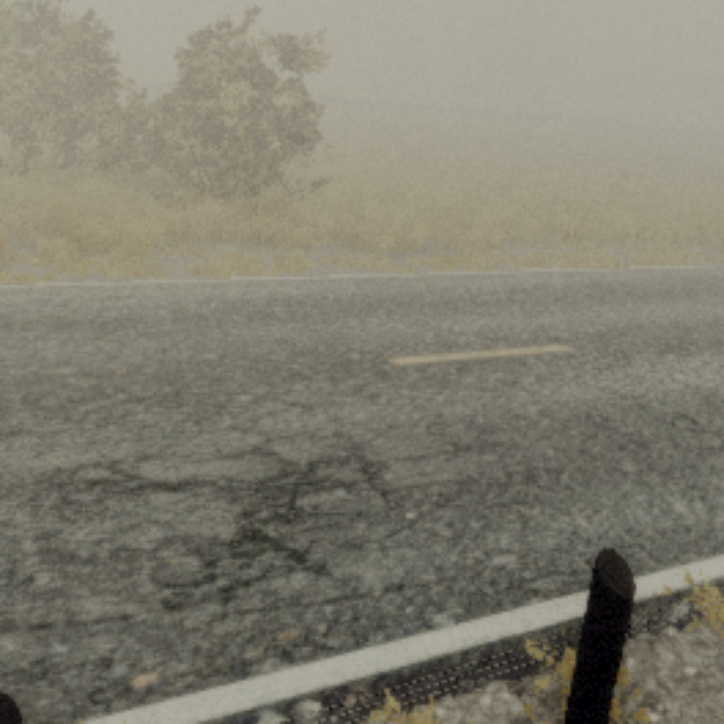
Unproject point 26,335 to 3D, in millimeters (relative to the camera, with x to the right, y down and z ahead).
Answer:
(-3143, -268, 8251)

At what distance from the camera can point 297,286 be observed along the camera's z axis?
11221 mm

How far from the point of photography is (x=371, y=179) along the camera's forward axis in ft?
67.0

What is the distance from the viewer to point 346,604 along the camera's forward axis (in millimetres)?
4952

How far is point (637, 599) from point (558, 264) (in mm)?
10115

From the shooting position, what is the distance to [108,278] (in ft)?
37.5

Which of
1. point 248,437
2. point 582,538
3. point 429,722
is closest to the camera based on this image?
point 429,722

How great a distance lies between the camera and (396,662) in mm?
4587

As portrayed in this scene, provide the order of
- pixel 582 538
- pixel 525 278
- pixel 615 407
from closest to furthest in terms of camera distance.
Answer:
pixel 582 538 → pixel 615 407 → pixel 525 278

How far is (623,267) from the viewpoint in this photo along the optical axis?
1543 centimetres

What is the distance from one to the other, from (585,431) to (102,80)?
13.6 meters

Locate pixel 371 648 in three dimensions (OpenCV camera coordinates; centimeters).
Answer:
(5, 147, 466)

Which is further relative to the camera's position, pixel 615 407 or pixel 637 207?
pixel 637 207

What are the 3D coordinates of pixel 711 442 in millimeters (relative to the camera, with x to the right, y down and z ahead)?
(2999, 670, 7558)

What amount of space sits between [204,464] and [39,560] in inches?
56.7

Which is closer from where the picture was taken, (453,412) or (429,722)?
(429,722)

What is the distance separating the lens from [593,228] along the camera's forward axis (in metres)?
17.3

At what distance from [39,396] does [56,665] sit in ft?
10.2

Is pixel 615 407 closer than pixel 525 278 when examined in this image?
Yes

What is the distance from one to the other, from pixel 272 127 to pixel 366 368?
852 cm

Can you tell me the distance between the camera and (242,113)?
1673 cm

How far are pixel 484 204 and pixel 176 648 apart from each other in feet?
54.4

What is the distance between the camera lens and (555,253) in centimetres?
1587
